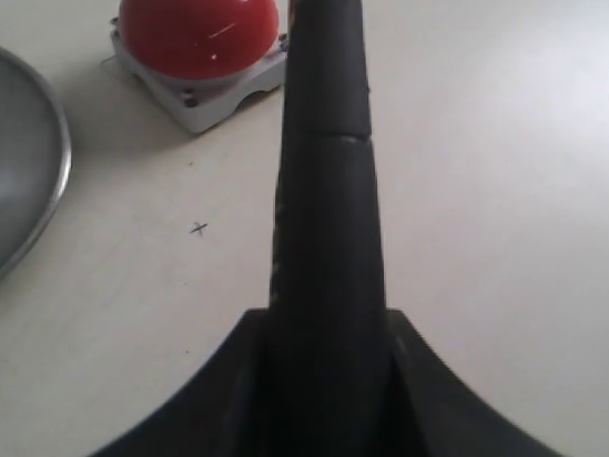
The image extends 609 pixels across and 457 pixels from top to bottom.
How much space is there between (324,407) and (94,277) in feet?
0.713

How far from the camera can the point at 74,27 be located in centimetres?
35.6

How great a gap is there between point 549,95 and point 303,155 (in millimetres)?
318

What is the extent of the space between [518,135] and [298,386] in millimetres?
303

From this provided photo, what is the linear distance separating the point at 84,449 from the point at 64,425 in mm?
14

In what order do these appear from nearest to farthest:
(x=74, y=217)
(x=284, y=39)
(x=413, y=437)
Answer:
(x=413, y=437) → (x=74, y=217) → (x=284, y=39)

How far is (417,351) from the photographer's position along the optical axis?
96 millimetres

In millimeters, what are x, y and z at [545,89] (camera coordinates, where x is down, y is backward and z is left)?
(-95, -367, -165)

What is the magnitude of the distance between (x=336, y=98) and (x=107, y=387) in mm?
197

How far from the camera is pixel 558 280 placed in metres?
0.298

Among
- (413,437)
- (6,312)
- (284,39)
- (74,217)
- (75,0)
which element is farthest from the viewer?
(75,0)

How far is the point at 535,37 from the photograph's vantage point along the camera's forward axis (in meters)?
0.392

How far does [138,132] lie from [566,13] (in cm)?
32.8

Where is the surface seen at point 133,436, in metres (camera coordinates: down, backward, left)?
(0.026, -0.072, 0.021)

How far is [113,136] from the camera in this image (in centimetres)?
31.8

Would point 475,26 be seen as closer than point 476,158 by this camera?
No

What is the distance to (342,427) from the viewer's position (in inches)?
3.40

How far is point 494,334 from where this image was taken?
11.03 inches

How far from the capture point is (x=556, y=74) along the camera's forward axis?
1.231 ft

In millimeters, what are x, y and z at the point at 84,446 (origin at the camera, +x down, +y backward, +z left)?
(91, -241, 92)

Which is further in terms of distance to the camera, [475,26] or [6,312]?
[475,26]

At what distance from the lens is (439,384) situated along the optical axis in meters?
0.085

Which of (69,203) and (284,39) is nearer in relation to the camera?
(69,203)
